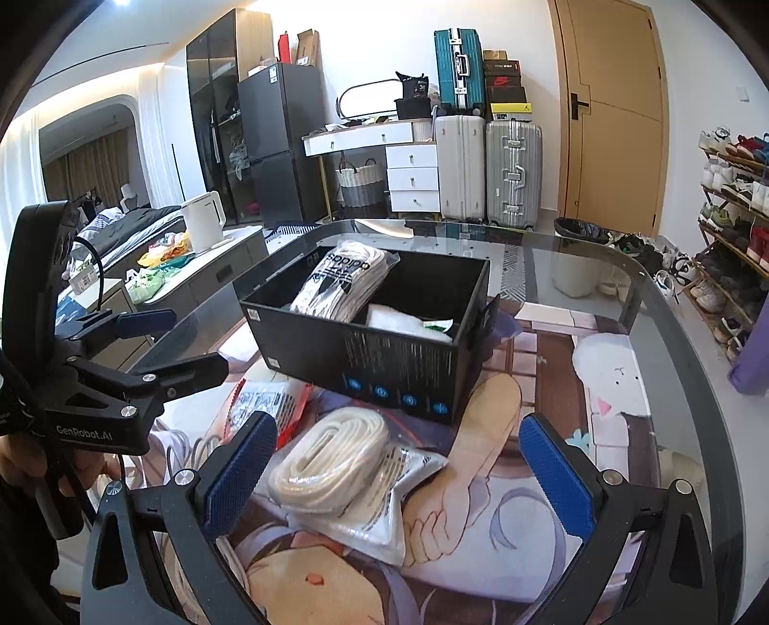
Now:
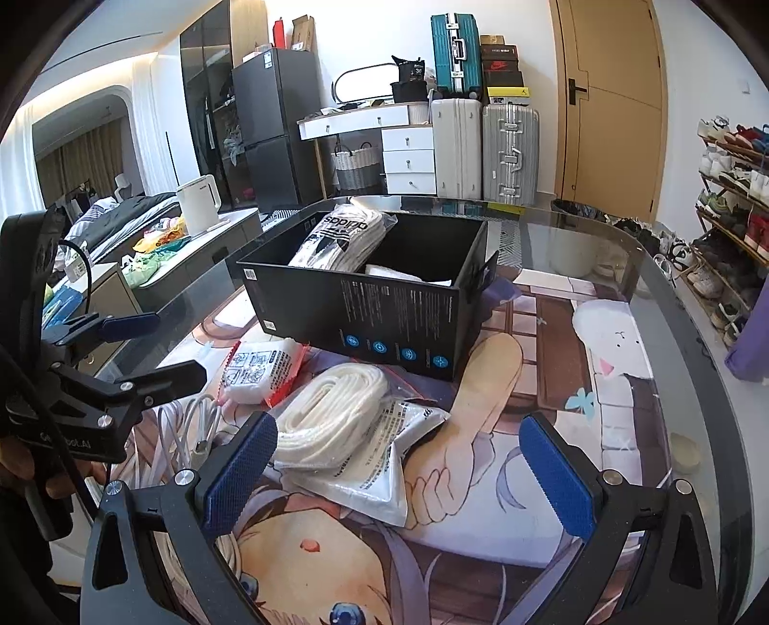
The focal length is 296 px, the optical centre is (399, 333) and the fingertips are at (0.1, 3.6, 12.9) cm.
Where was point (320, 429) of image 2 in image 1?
[323, 477]
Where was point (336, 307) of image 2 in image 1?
[338, 353]
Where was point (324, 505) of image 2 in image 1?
[328, 543]
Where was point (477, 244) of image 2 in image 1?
[477, 290]
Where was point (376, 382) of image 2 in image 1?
[377, 431]
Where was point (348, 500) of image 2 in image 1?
[350, 540]
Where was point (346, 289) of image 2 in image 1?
[348, 338]
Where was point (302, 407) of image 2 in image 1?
[306, 452]
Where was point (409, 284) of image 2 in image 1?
[409, 339]
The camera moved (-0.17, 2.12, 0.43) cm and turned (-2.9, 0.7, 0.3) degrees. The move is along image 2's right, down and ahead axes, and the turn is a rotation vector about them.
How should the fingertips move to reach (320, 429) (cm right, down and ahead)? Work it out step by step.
Match in image 1: (323, 477)
Lens distortion: too large to triangulate
Depth ≈ 14.0 cm
Right of the camera ≈ -4.0 cm
Down from the camera ≈ 4.9 cm
From the fingertips = (right, down, depth) - fingertips = (-4.0, 4.9, 14.0) - (0.1, 3.6, 12.9) = (-4.1, 1.3, 1.1) cm
Between the fingers? maybe
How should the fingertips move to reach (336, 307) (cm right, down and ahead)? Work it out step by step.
Match in image 1: (338, 353)
Lens distortion: small
Without the rotation = (338, 353) rotated by (2.9, -0.7, -0.3) degrees = (334, 338)
Shift in y = 338 - 307 = 31 px
Pixels from centre = 338 - 333 = 5 px
Depth = (focal length × move down - pixels from centre × move ahead) / shift = (296 × 2.12 - 5 × 0.43) / 31 = (627.52 - 2.15) / 31 = 625.37 / 31 = 20.2 cm
Right of the camera = (x - centre x) × depth / focal length = (336 - 399) × 20.2 / 296 = -4.3 cm
Down from the camera = (y - centre y) × depth / focal length = (307 - 333) × 20.2 / 296 = -1.8 cm
From the fingertips = (right, down, depth) - fingertips = (-4.3, -1.8, 20.2) - (0.1, 3.6, 12.9) = (-4.4, -5.4, 7.3) cm
Between the fingers? no
